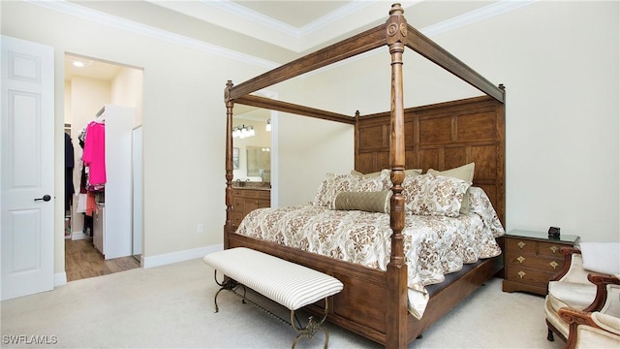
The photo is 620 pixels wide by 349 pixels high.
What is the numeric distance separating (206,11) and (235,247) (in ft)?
9.06

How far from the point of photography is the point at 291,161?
527cm

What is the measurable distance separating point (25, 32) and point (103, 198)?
2.31 metres

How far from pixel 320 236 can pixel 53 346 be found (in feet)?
6.18

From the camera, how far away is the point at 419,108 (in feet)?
12.4

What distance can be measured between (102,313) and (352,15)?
4.06 meters

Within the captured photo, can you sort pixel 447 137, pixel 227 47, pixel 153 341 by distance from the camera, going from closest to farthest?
pixel 153 341 → pixel 447 137 → pixel 227 47

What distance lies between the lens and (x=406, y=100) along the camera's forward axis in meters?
4.01

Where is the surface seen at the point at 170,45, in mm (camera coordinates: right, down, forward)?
(-1779, -1655, 3938)

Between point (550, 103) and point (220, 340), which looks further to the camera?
point (550, 103)

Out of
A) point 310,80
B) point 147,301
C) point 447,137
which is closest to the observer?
point 147,301

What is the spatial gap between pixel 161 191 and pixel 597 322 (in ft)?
13.3

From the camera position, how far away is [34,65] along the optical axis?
2891 millimetres

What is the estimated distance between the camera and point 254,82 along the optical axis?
9.04 feet

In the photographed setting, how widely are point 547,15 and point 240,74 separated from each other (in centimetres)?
373

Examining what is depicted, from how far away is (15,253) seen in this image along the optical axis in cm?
280

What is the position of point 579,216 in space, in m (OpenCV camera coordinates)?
(2.49, 0.39, 2.85)

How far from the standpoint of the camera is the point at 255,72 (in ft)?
15.6

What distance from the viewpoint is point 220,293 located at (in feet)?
9.53

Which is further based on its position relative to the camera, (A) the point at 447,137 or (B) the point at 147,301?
(A) the point at 447,137

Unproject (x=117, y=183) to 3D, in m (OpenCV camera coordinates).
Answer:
(-2.69, 0.13, 4.30)

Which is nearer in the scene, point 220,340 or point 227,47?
point 220,340

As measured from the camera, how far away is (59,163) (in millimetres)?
3188
